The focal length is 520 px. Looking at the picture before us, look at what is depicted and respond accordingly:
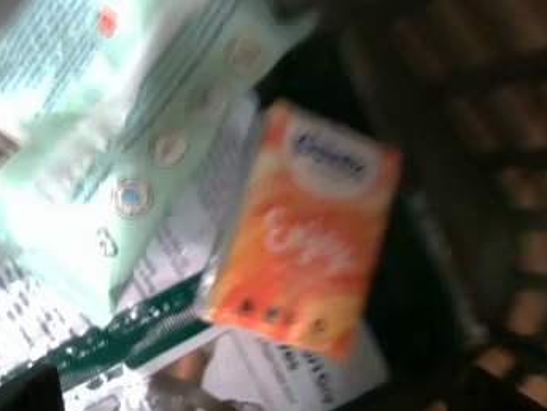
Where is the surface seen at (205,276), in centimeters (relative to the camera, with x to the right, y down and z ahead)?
(-2.2, 2.3, 16.9)

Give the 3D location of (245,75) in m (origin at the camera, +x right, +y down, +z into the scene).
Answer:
(-0.009, -0.041, 0.162)

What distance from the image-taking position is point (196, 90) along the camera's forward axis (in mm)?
159

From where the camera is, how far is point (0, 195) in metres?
0.153

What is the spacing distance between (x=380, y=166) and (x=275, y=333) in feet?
0.217

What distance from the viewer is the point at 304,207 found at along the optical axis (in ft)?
0.539

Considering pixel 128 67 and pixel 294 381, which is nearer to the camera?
pixel 128 67

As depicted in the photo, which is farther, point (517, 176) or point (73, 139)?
point (517, 176)

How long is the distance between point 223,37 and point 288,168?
0.046m

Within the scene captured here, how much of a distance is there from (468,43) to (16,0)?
14.4 centimetres

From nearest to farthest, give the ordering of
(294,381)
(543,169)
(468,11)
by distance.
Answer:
(468,11) < (543,169) < (294,381)

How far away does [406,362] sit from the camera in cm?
21.4

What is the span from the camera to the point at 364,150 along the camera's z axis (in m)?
0.177

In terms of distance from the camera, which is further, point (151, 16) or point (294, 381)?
point (294, 381)

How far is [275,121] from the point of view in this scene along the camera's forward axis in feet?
0.545

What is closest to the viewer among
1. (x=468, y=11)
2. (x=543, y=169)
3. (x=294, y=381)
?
(x=468, y=11)

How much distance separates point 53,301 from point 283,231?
8.5cm

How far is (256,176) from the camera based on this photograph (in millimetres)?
162

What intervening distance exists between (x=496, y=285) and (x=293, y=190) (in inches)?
4.31

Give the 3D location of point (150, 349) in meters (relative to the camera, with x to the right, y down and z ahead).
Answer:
(-0.045, 0.052, 0.185)

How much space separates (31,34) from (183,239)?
0.083 m

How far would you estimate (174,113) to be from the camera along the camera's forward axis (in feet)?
0.519

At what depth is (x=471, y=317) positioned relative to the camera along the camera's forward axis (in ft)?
0.719
